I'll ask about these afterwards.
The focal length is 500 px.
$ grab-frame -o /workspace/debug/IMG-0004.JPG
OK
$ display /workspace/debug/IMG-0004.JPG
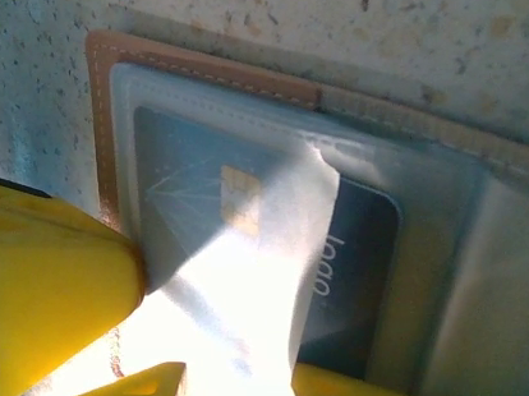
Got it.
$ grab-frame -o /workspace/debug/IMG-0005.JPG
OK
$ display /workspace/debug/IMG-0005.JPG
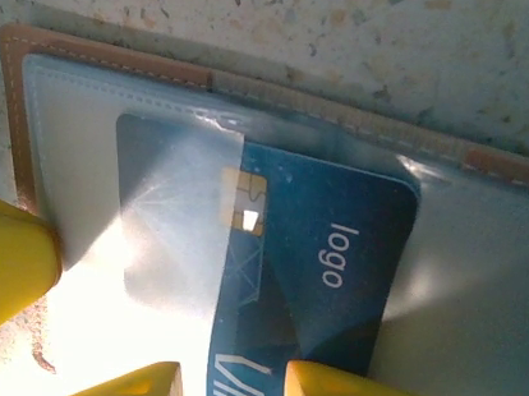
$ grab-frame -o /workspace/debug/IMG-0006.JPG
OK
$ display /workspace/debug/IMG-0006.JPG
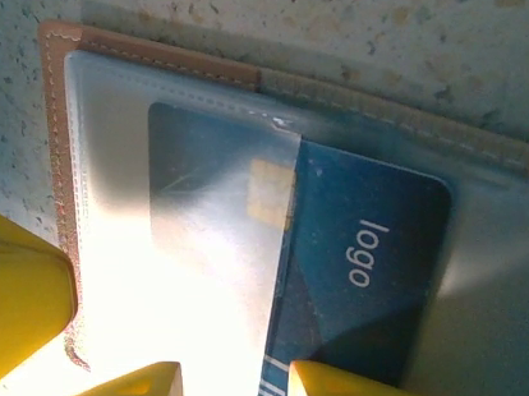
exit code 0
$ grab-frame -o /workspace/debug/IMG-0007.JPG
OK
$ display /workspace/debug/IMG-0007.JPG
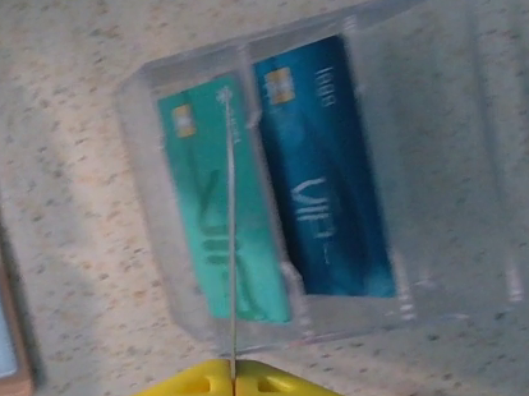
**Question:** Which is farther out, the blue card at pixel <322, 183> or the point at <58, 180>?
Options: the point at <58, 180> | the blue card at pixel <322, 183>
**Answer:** the point at <58, 180>

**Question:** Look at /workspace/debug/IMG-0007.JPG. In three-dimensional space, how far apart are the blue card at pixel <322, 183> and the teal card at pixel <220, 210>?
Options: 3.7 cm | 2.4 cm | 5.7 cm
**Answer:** 3.7 cm

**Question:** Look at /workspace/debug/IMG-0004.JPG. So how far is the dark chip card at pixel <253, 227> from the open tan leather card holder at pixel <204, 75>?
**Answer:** 2.8 cm.

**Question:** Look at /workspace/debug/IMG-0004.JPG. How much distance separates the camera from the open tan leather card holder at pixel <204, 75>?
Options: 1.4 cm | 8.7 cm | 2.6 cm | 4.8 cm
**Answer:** 8.7 cm

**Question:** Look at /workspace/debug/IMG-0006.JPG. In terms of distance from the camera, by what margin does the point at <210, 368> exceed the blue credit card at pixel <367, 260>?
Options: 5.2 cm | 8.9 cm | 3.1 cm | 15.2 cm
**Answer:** 3.1 cm

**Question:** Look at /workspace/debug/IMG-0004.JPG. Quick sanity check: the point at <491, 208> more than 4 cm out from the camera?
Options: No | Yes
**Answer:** Yes

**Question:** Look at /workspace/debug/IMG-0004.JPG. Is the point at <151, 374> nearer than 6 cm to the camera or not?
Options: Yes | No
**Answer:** No

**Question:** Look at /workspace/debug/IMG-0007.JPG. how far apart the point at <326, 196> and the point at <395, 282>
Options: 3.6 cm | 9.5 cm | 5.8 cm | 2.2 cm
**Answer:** 3.6 cm

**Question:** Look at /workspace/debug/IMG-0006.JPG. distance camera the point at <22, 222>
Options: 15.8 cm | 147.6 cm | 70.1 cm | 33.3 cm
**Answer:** 15.8 cm

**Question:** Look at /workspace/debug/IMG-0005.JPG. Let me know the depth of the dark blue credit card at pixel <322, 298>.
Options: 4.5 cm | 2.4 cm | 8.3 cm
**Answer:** 8.3 cm

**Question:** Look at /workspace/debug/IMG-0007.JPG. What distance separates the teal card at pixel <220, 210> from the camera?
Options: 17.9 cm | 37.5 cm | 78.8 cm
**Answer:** 17.9 cm

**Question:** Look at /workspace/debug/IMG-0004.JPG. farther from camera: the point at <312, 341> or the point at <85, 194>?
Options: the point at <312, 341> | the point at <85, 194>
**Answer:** the point at <85, 194>

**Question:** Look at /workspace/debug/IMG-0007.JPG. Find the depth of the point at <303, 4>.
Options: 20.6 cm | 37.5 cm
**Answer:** 20.6 cm

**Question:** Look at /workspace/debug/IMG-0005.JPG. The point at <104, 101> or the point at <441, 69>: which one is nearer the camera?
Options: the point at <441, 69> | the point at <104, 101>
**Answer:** the point at <441, 69>

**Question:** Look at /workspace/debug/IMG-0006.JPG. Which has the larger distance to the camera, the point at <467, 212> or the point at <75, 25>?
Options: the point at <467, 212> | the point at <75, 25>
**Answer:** the point at <75, 25>

